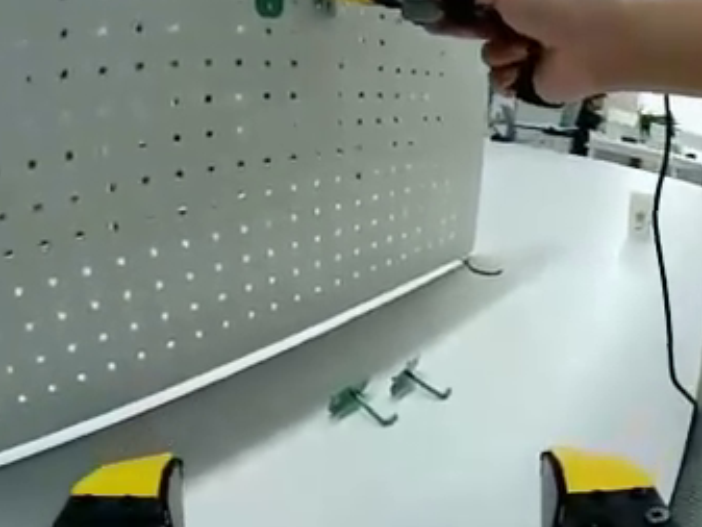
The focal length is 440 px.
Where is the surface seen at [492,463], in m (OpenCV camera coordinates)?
(0.100, 0.143, 0.280)

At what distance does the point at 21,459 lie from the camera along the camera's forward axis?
0.242 meters

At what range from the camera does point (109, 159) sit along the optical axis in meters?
0.248

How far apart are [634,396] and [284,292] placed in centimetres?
34.1

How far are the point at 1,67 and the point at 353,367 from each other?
1.188 ft

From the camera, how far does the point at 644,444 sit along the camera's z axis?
0.907 ft

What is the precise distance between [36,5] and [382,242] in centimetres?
39.1

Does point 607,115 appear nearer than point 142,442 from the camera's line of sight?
No

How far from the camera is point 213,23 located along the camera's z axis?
26.6 cm

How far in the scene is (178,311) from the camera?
0.320 m

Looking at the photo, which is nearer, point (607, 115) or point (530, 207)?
point (530, 207)

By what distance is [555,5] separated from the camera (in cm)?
20.6

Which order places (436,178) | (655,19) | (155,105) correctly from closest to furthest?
(655,19)
(155,105)
(436,178)

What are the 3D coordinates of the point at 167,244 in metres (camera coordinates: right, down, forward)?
(-0.132, -0.013, 0.299)

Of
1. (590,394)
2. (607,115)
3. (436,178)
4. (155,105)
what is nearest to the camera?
(155,105)

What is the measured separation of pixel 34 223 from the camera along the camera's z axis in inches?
8.77

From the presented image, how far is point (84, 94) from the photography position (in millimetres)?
221

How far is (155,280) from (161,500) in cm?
24.2

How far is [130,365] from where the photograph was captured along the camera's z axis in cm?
30.0

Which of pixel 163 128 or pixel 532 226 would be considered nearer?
pixel 163 128

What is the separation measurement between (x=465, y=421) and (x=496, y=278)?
29.1cm

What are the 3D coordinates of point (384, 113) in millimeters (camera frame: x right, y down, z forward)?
(32, -147, 416)

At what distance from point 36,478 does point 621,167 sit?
6.771 feet
